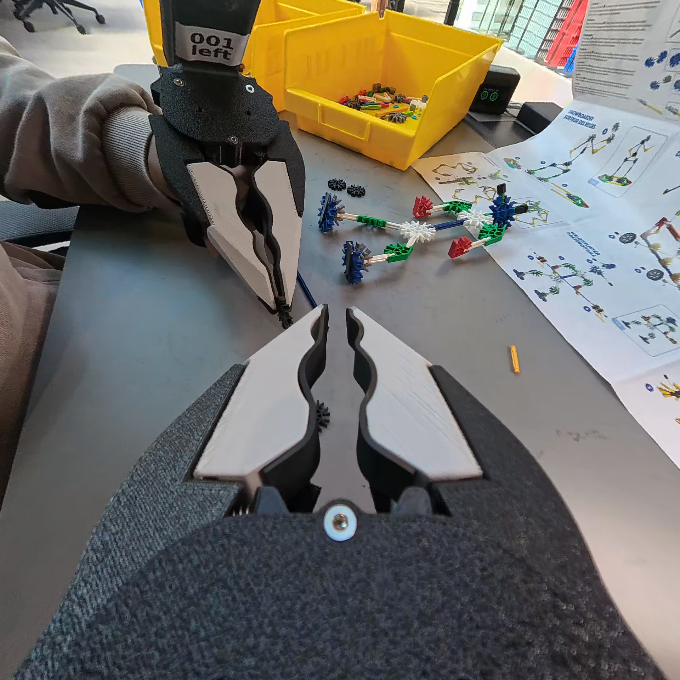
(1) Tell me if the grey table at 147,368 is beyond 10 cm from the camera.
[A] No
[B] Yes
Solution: B
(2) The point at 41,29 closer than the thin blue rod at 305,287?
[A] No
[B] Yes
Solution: A
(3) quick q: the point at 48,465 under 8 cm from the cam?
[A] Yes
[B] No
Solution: B
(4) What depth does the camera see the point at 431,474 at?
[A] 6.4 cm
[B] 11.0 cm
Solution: A
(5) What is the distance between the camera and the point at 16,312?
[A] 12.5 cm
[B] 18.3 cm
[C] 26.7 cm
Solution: B
